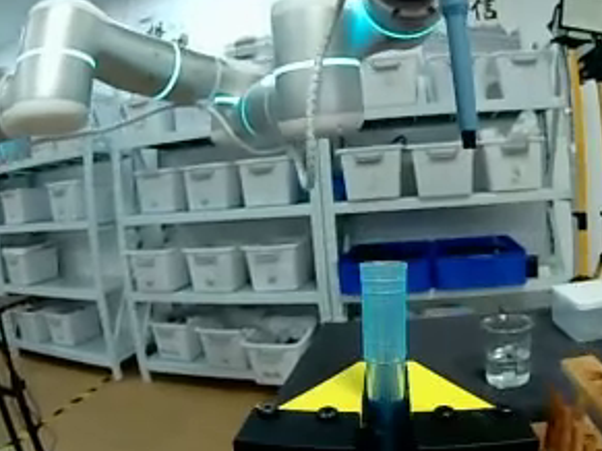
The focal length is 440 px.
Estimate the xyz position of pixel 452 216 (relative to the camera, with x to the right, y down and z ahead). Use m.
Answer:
(0.850, -0.051, 2.369)

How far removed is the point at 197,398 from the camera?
7.107 feet

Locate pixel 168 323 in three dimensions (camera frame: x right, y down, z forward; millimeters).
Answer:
(-762, 548, 2355)

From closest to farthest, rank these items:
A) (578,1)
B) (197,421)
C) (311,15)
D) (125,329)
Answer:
(311,15)
(578,1)
(197,421)
(125,329)

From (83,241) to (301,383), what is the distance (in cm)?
294.5

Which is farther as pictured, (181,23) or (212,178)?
(181,23)

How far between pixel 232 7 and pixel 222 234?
1482mm

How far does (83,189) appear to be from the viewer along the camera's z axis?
246.4cm

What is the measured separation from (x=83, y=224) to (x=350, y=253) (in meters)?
1.57

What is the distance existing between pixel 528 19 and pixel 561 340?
2303 mm

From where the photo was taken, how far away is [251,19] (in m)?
2.60

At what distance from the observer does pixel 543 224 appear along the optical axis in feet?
7.24

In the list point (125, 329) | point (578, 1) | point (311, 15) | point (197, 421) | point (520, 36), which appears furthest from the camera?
point (125, 329)

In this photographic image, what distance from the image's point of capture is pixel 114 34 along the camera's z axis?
56.7cm

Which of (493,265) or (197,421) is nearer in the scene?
(493,265)

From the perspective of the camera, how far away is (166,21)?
9.092 ft

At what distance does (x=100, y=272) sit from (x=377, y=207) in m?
1.65

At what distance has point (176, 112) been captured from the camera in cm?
220.9

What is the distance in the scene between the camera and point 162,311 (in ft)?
8.88

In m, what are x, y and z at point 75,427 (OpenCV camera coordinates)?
(-1.192, 1.002, 1.835)

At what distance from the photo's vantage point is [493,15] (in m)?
2.20

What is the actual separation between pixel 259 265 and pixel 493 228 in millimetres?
1310

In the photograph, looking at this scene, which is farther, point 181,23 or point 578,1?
point 181,23
